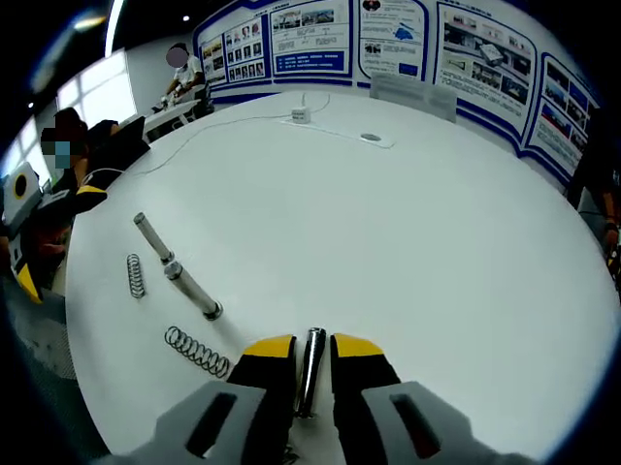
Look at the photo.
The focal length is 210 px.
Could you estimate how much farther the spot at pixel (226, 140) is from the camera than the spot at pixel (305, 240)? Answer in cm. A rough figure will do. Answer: 19
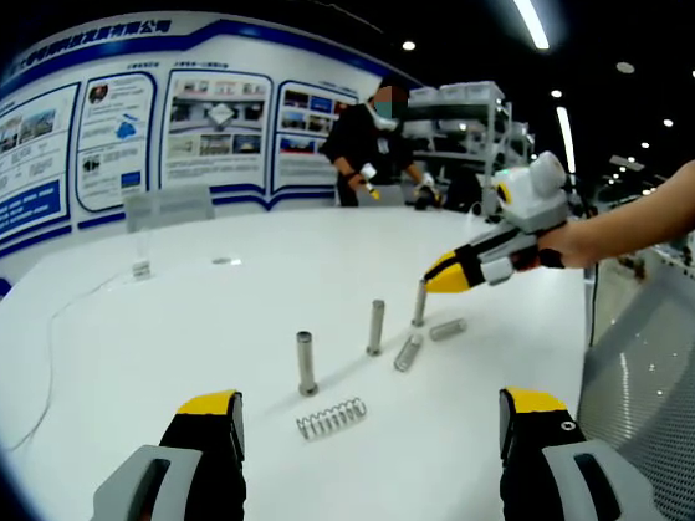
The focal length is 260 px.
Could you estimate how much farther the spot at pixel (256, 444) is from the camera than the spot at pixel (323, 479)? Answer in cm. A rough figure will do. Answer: 2
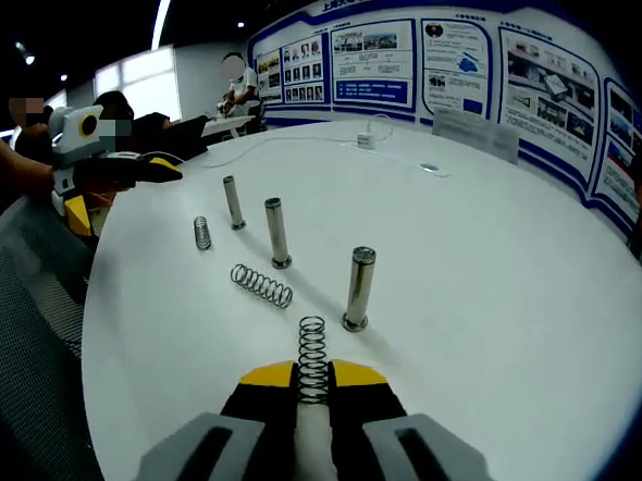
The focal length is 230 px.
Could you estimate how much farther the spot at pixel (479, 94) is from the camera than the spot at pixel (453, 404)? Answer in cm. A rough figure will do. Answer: 121
